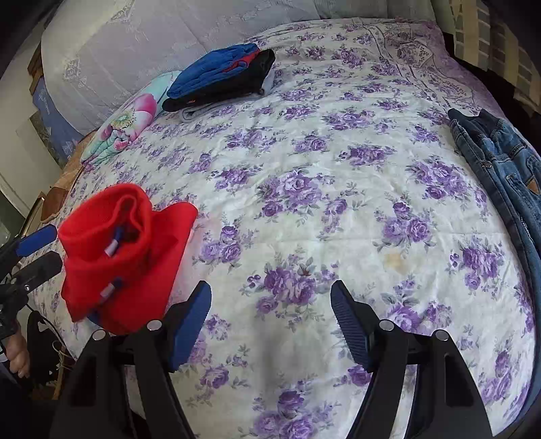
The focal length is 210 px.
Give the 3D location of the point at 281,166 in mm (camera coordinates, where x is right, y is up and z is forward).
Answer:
(11, 73, 230)

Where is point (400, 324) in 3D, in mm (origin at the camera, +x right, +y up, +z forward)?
(83, -60, 106)

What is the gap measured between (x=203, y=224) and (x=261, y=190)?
0.071 meters

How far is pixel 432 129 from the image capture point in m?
0.198

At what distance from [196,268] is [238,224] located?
58 millimetres

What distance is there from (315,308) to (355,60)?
594 millimetres

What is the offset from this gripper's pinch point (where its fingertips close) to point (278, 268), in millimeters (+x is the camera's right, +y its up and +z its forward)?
(4, 7, 30)

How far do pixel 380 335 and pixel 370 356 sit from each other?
0.033 feet

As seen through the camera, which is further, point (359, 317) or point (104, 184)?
point (104, 184)

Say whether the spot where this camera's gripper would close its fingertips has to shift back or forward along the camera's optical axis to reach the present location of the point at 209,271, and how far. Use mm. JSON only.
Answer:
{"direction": "forward", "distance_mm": 49}

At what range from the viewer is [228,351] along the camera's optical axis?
0.432ft

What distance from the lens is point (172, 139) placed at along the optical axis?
1.310ft

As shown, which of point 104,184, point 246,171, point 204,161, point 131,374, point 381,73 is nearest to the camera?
point 131,374

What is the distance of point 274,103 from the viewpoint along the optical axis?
1.142ft

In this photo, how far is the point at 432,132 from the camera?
0.638 ft

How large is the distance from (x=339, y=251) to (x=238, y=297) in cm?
8.6

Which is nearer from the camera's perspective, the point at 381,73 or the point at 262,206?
the point at 262,206

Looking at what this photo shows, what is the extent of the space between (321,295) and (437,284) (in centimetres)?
8.7

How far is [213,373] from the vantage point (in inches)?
4.83

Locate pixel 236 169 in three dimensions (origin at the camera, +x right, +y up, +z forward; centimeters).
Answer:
(-4.4, 7.7, 25.3)

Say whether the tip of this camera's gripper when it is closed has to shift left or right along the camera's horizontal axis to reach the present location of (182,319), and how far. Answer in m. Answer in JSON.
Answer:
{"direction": "left", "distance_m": 0.039}

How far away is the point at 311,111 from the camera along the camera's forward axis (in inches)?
11.50

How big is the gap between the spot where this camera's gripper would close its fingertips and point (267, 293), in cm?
2.5

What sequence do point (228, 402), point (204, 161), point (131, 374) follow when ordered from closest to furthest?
1. point (228, 402)
2. point (131, 374)
3. point (204, 161)

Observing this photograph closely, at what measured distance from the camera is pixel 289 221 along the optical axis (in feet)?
0.596

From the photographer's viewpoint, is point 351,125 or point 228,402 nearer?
point 228,402

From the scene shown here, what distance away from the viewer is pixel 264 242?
17.8 cm
